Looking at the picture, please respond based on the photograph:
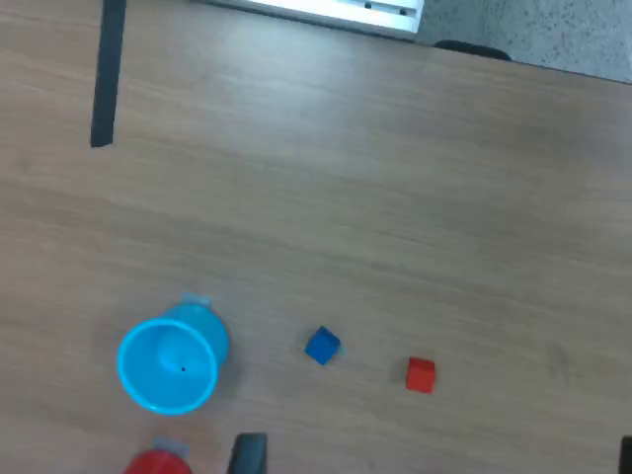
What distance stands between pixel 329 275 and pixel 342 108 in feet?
0.553

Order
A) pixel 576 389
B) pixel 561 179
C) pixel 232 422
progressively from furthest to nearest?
pixel 232 422 → pixel 576 389 → pixel 561 179

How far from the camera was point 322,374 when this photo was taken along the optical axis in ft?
2.121

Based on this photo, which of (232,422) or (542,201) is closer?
(542,201)

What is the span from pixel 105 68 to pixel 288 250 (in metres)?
0.256

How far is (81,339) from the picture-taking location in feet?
2.207

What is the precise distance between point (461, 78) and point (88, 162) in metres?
0.382

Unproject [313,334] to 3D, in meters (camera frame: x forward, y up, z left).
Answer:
(0.638, -0.101, 0.002)

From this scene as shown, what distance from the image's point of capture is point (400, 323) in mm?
623

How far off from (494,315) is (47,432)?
518 mm

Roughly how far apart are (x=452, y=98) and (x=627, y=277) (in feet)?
0.791

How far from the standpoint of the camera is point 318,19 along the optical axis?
1.757 feet

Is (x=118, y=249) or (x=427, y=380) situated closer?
(x=427, y=380)

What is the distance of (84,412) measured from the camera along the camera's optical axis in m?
0.692

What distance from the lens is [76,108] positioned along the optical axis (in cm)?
61.6

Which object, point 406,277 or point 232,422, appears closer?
point 406,277

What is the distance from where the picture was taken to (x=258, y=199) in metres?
0.613

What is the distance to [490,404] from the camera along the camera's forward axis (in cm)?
63.0

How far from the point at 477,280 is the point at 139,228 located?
1.154 ft

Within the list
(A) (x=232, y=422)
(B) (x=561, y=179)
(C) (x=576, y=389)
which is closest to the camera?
(B) (x=561, y=179)

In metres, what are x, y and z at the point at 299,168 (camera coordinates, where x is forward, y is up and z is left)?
(0.601, 0.071, 0.015)

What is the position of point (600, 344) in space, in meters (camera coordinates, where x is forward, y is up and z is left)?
(0.603, -0.104, -0.282)

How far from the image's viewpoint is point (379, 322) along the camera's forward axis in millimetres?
626
